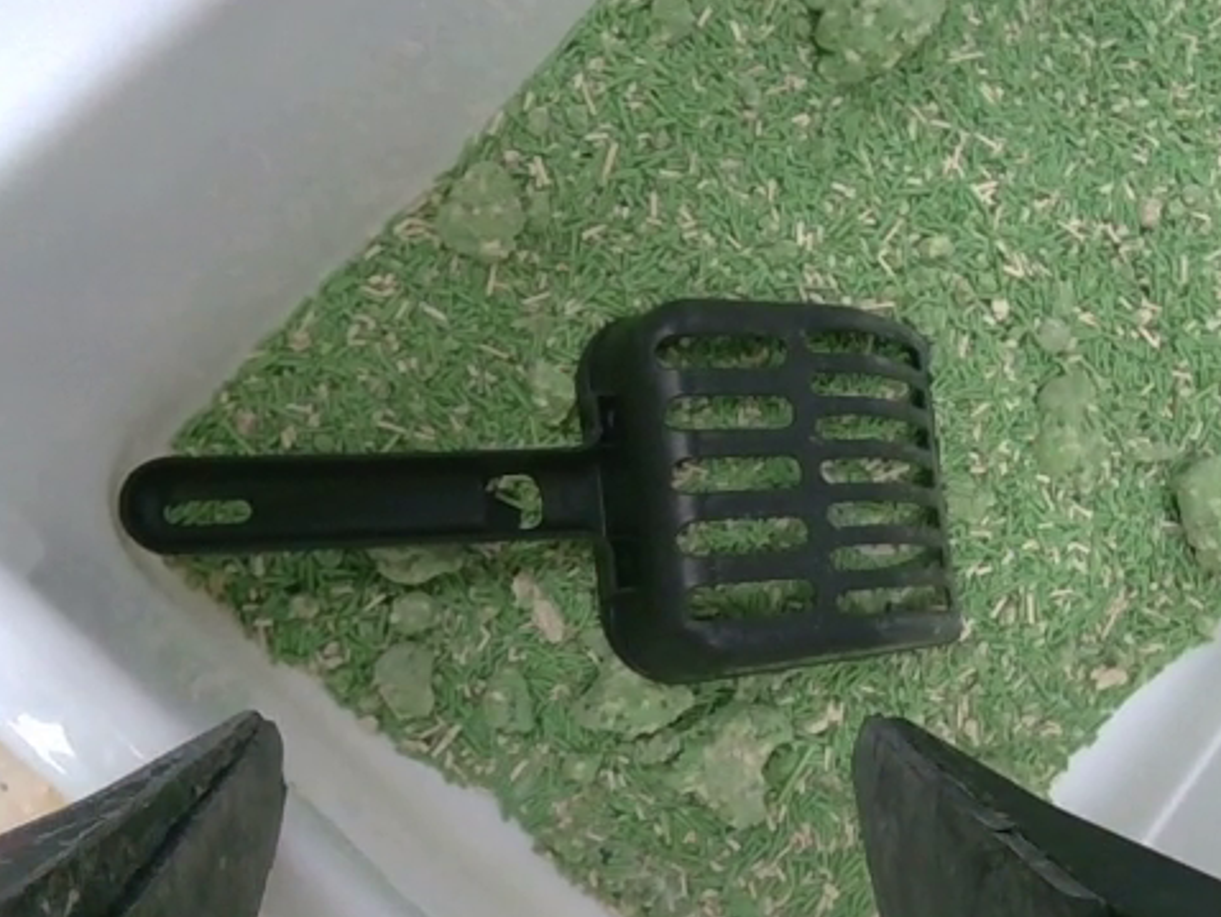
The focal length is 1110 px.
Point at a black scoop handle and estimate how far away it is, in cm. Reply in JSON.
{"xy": [205, 507], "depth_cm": 25.6}
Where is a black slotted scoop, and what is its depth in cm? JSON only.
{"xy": [747, 486], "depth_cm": 28.3}
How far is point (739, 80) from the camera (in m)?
0.31
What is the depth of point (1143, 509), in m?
0.35
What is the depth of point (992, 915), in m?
0.10
